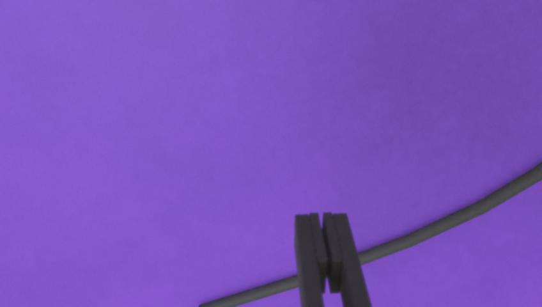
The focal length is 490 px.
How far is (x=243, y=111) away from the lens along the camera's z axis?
19.7 cm

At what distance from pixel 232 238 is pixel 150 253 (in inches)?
1.59

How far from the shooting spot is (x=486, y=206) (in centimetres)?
21.7

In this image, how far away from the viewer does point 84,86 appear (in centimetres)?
18.9

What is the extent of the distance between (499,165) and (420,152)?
37 millimetres

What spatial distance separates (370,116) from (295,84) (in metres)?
0.034

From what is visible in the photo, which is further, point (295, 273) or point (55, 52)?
point (295, 273)

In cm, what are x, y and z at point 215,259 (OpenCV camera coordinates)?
(-2.7, 5.1, 23.6)

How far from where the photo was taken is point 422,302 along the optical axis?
255 millimetres

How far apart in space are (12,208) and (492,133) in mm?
211

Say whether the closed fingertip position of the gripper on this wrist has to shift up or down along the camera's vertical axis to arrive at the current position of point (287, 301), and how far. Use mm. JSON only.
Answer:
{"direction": "down", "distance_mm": 56}

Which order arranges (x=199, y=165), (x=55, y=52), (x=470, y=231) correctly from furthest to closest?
(x=470, y=231), (x=199, y=165), (x=55, y=52)

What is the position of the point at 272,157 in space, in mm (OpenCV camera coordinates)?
(1, 2, 208)

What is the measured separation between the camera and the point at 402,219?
227 millimetres

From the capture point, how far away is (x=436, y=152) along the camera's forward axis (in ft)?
0.686

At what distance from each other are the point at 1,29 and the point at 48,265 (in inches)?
4.48

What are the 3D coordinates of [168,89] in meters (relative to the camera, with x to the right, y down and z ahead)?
(-0.040, -0.025, 0.191)

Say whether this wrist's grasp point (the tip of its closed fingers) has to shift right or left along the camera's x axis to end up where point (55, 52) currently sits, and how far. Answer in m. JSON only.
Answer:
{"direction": "left", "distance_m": 0.093}

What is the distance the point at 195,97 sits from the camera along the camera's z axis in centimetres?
19.3

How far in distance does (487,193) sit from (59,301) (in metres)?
0.213

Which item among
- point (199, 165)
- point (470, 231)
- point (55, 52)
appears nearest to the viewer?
point (55, 52)

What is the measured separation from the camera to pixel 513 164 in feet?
0.701

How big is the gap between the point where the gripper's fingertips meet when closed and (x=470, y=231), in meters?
0.131

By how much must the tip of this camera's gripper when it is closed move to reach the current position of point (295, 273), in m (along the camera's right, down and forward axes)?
(-0.001, 0.039, 0.111)

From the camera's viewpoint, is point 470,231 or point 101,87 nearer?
point 101,87

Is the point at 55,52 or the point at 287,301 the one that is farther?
the point at 287,301

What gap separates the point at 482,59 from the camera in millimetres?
189
